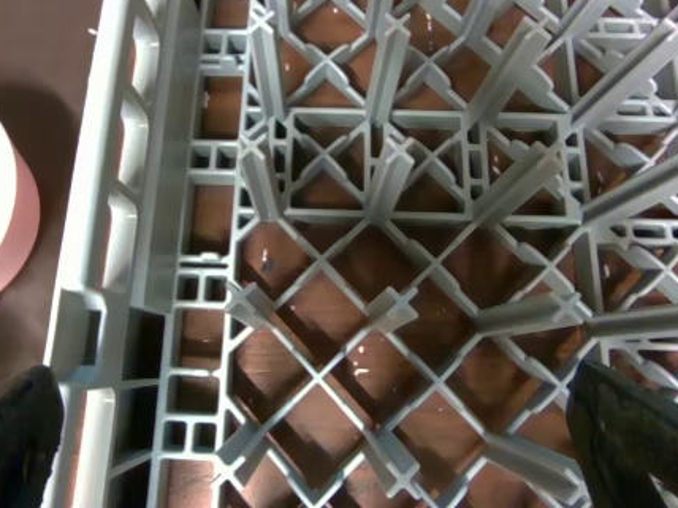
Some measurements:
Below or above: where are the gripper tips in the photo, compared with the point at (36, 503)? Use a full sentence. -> In the photo, the gripper tips are above the point at (36, 503).
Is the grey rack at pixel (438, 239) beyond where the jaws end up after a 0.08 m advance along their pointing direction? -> Yep
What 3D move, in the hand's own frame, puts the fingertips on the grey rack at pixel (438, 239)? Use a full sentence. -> The fingertips will meet the grey rack at pixel (438, 239) after a gripper-frame move of 6.6 cm right, 4.4 cm down and 15.9 cm forward.
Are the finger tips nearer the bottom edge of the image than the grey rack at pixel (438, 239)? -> Yep.
